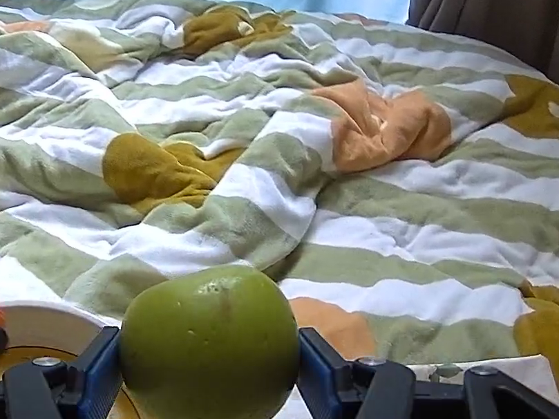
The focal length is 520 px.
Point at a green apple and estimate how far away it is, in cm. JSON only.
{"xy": [207, 350], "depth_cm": 11.5}
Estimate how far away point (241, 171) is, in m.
0.621
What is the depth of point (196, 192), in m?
0.613
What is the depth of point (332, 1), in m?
1.258
